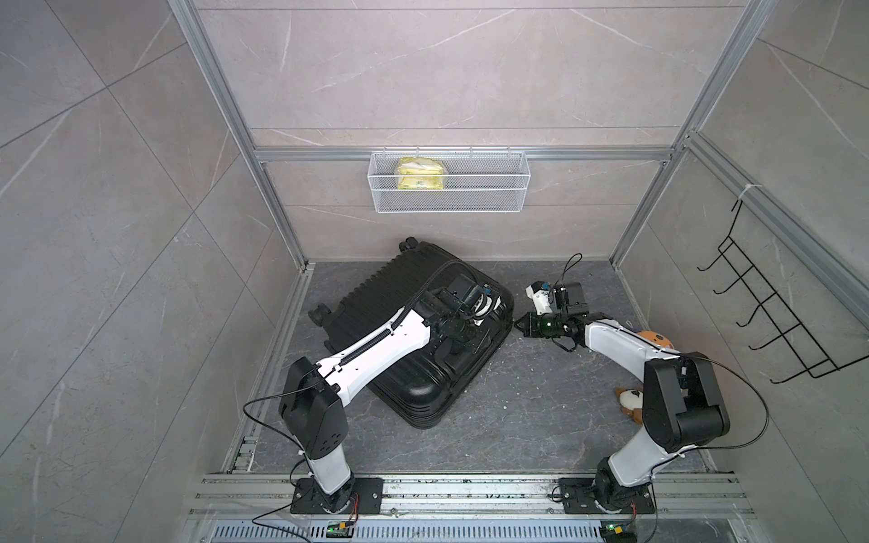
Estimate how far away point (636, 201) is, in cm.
107.1
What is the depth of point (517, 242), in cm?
121.0
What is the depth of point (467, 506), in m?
0.744
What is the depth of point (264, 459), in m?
0.809
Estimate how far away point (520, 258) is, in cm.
126.5
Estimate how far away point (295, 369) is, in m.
0.461
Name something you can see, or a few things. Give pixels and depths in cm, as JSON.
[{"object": "white wire mesh basket", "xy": [471, 182], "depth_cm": 91.3}, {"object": "aluminium base rail", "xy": [499, 509], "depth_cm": 74.4}, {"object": "yellow packet in basket", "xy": [407, 165], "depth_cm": 88.3}, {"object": "black wire hook rack", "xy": [746, 271], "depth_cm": 73.1}]
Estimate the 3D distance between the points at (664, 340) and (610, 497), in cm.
45.5
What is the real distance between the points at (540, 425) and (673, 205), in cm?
74.4
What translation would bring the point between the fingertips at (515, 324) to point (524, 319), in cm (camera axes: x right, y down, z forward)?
1.5, -1.9, -3.9
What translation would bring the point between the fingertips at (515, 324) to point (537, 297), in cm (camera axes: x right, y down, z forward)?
4.1, -7.8, -6.7
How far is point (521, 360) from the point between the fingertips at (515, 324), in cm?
11.6
